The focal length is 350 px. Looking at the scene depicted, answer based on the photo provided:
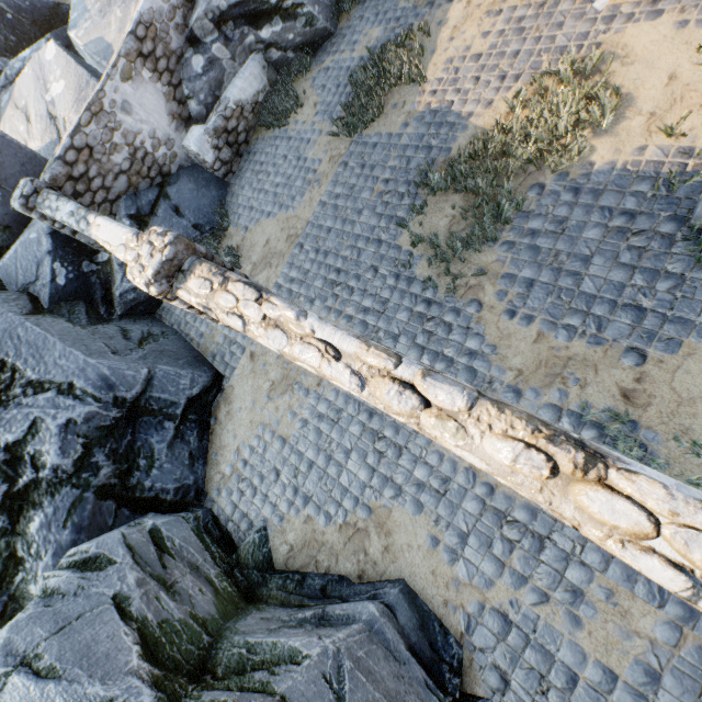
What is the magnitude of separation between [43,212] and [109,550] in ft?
21.7

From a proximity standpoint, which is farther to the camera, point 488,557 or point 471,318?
point 471,318

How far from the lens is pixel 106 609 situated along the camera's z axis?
3.93 meters

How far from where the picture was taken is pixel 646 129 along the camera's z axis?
4809 millimetres

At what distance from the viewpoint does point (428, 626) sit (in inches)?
170

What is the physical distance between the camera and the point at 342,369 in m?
2.58

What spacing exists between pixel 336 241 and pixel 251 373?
124 inches

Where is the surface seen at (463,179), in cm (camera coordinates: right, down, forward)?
(185, -282, 577)

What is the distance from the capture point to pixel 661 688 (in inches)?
132

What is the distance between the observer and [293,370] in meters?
6.61

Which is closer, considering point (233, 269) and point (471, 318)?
point (233, 269)

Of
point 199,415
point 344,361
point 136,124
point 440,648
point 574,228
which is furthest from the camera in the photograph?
point 136,124

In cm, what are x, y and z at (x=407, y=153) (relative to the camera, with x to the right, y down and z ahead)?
(109, -381, 676)

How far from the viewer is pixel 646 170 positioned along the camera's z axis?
4668mm

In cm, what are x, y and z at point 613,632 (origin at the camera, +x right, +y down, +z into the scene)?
(270, 289, 361)

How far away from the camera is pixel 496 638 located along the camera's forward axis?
405cm

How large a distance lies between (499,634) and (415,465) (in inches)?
81.1

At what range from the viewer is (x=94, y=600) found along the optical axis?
4.04 metres

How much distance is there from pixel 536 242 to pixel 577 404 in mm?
2358

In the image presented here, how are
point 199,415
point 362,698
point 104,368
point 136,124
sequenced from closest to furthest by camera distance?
1. point 362,698
2. point 104,368
3. point 199,415
4. point 136,124

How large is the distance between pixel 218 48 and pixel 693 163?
32.0ft

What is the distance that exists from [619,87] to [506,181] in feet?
5.86

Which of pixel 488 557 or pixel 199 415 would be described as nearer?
pixel 488 557
